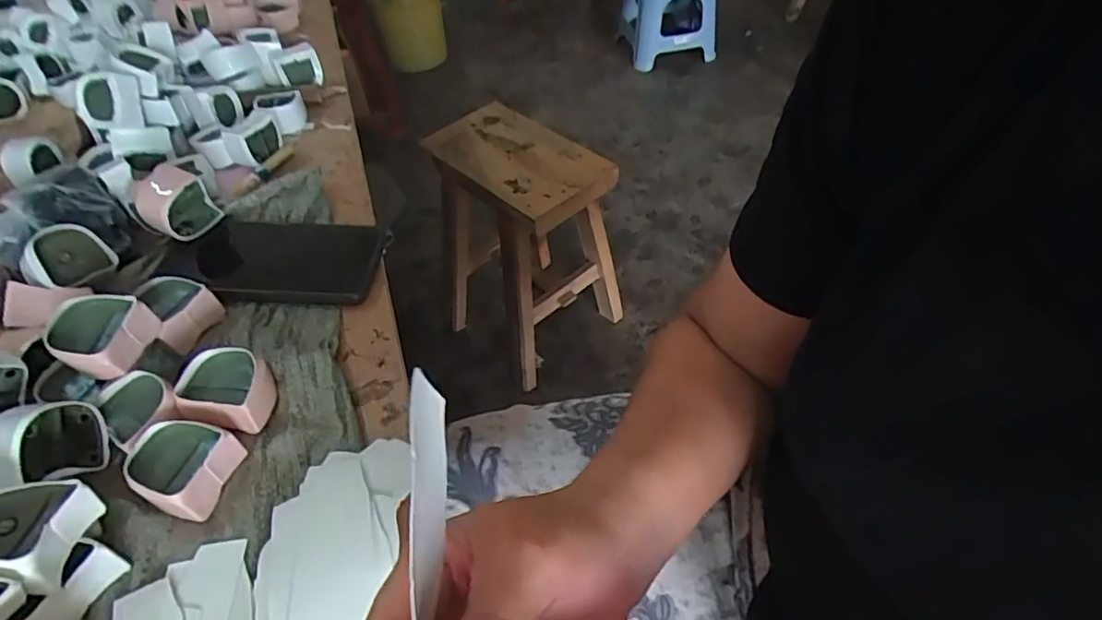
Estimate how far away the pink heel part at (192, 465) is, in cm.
32.4
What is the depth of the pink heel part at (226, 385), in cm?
35.5
